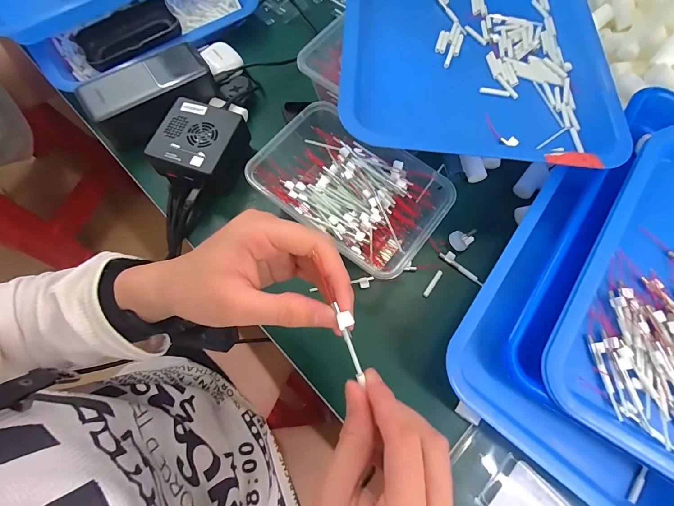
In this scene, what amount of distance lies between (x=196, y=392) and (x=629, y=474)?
0.421 meters

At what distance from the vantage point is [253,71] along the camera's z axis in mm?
416

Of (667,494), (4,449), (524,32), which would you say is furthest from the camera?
(524,32)

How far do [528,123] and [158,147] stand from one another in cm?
36.0

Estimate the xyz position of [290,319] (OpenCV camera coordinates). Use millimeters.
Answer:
(-25, 36, 187)

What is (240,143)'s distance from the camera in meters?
0.368

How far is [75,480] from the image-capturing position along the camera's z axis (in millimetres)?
197

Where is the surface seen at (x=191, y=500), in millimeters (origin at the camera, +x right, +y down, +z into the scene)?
(-122, 209, 296)

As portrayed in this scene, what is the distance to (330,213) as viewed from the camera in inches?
12.75

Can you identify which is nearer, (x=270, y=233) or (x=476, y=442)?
(x=270, y=233)

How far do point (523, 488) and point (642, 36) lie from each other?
470 millimetres

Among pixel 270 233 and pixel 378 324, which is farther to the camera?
pixel 378 324

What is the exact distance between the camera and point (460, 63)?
0.354m

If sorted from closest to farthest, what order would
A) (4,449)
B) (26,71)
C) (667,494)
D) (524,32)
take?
1. (4,449)
2. (667,494)
3. (524,32)
4. (26,71)

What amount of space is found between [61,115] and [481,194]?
38.89 inches

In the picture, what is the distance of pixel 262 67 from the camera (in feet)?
1.364

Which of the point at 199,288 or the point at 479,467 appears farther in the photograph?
the point at 479,467

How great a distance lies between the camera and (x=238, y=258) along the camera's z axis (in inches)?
7.50

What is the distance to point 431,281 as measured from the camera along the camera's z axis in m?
0.339

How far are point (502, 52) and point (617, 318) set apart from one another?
29.1cm

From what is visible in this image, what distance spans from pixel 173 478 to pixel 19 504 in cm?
14.3

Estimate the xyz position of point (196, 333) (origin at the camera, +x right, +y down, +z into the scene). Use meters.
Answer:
(-0.109, 0.063, 0.274)

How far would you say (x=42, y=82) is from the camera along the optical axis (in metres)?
0.707
